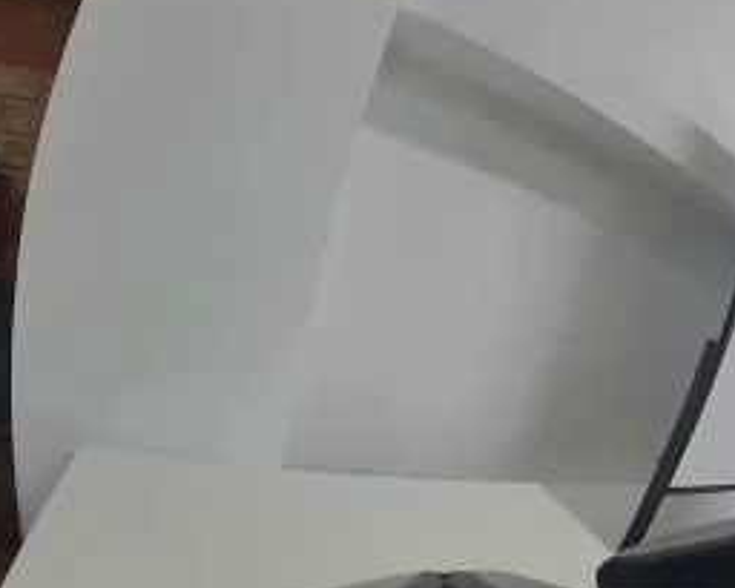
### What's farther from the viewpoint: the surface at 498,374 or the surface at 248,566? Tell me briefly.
Looks like the surface at 498,374.

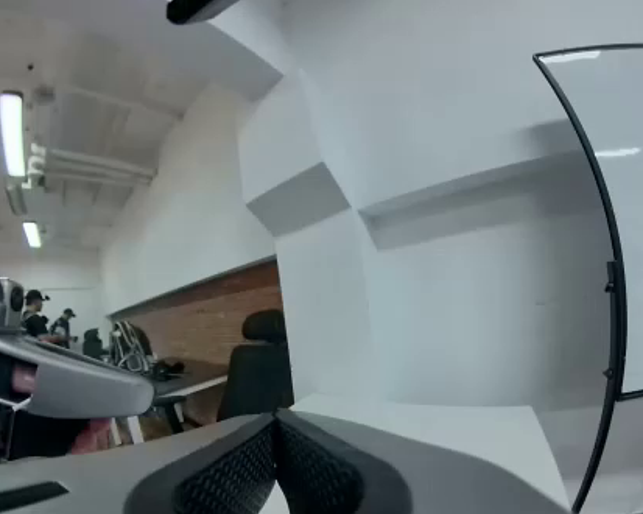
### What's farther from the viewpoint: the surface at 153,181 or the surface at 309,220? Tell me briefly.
Looks like the surface at 153,181.

